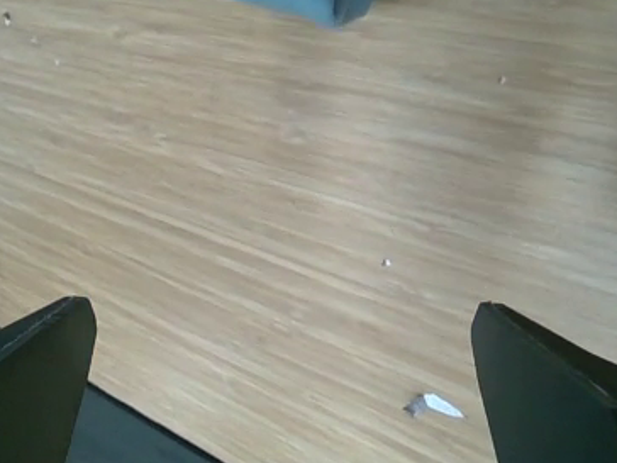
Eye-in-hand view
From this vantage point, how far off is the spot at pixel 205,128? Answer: 296 millimetres
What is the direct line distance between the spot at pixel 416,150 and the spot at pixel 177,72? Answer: 119 millimetres
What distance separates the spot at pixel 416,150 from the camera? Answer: 241 millimetres
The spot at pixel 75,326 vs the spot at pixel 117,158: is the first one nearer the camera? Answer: yes
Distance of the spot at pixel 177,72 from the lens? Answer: 295 millimetres
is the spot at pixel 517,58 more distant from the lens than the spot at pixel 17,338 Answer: yes
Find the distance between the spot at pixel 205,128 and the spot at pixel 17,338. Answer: 197 millimetres
